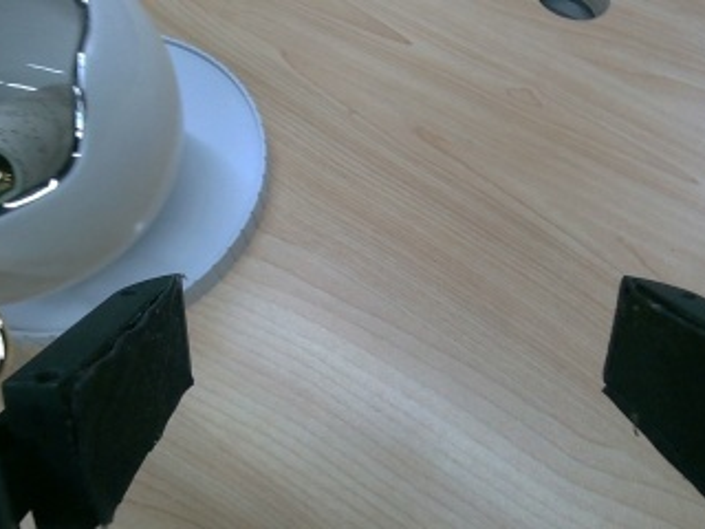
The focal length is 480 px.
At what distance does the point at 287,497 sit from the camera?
0.603 feet

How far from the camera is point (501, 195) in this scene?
9.64 inches

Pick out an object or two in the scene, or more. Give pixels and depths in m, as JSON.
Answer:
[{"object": "white bowl", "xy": [124, 122], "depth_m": 0.142}]

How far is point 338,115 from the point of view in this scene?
0.26m

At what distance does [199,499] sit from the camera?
18.2 cm

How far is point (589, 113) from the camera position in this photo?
0.27 metres

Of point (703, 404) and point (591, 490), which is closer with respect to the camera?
point (703, 404)

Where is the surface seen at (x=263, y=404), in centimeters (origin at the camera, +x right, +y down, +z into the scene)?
(-3.7, 5.7, 19.7)

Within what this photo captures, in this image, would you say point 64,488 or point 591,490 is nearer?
point 64,488

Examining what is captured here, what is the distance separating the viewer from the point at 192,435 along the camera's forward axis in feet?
0.62

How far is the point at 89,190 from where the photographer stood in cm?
13.9

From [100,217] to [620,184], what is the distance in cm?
24.5

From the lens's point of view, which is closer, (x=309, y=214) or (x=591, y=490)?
(x=591, y=490)

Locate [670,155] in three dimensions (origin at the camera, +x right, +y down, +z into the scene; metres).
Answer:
(0.176, -0.060, 0.262)

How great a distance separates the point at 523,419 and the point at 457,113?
0.533 feet

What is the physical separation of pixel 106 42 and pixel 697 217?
27.6cm

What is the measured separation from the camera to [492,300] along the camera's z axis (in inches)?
8.71

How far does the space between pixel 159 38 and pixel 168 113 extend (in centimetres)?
2.9
